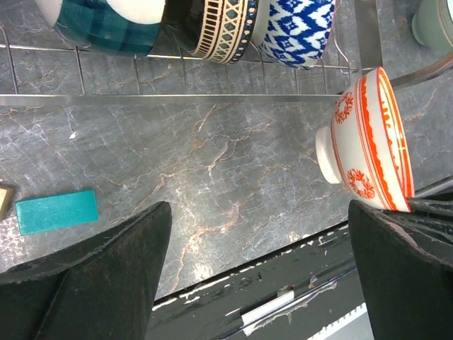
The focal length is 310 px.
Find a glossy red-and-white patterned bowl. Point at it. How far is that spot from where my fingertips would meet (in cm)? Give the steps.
Where the fingertips would meet: at (258, 209), depth ≈ 14.9 cm
Glossy red-and-white patterned bowl: at (362, 155), depth ≈ 20.3 cm
Forward = object depth − fingertip depth = 20.3 − 14.9 = 5.4 cm
Right of the fingertips ≈ 6.9 cm
Down from the fingertips ≈ -2.9 cm
Distance = √(forward² + right² + down²) = √(5.4² + 6.9² + (-2.9)²) = 9.2 cm
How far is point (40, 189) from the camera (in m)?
0.240
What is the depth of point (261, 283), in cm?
33.9
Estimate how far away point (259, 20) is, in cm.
23.5
